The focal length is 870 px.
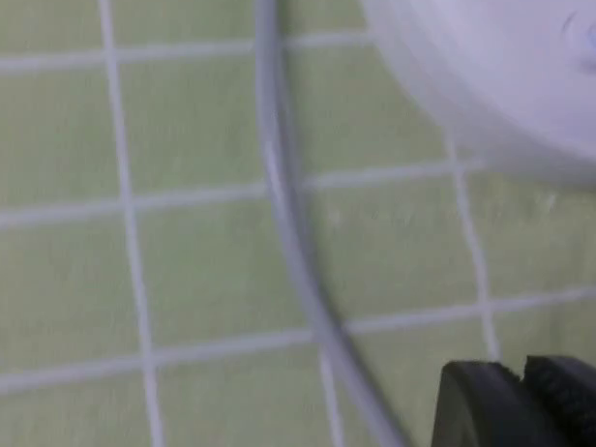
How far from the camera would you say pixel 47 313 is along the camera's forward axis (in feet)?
0.716

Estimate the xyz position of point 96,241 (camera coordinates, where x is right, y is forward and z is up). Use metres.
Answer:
(-0.053, 0.225, -0.005)

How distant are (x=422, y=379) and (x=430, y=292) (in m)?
0.024

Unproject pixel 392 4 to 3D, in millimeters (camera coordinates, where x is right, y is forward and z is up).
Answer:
(25, 243, 60)

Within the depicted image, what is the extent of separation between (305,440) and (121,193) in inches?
3.20

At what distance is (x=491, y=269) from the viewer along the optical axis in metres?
0.260

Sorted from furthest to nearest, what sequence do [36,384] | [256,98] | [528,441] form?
[256,98] → [36,384] → [528,441]

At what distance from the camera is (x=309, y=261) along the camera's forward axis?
0.781ft

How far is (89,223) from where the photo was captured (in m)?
0.226

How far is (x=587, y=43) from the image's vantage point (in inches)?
9.61

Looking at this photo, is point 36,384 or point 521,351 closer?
point 36,384

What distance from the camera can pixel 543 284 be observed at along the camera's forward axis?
0.866 feet

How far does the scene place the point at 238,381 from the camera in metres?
0.231

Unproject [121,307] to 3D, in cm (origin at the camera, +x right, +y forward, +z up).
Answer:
(-4.6, 22.4, -2.2)

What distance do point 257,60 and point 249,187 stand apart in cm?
3.6

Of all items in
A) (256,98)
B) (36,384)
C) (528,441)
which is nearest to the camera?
(528,441)

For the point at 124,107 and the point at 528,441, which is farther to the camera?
the point at 124,107

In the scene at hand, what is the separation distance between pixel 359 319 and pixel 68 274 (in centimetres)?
8.0

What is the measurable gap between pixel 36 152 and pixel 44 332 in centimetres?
4.8

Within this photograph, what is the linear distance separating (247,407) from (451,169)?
0.091m

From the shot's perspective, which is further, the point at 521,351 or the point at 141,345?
the point at 521,351

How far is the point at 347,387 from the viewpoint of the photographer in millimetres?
239

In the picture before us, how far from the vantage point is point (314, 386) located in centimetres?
23.7
